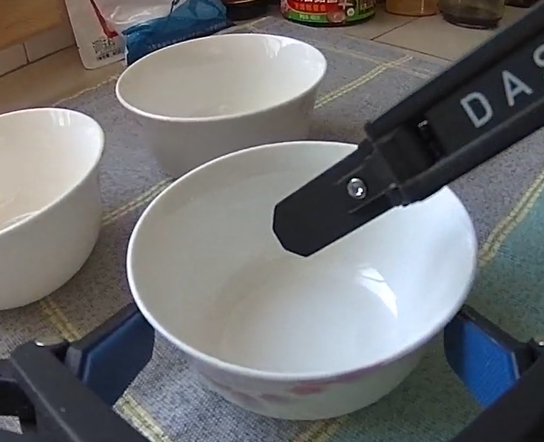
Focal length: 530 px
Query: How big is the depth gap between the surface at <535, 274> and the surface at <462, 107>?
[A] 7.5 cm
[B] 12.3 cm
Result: B
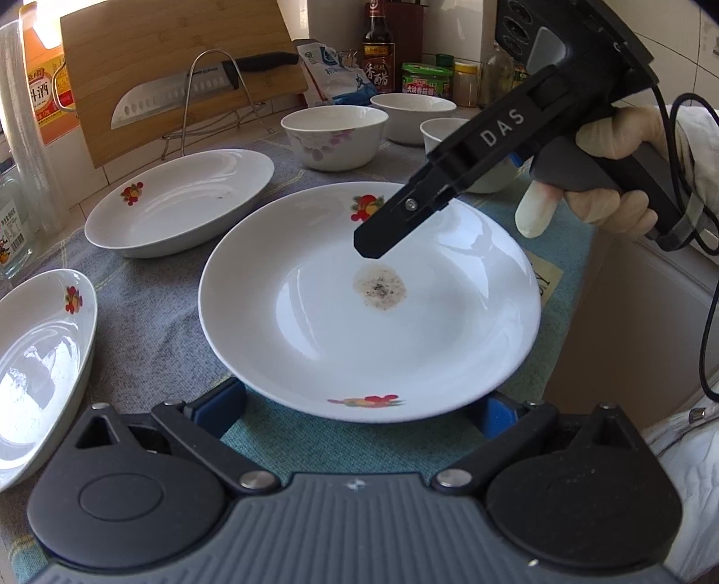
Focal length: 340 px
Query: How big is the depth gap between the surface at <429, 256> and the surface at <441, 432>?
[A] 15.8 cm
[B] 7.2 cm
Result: B
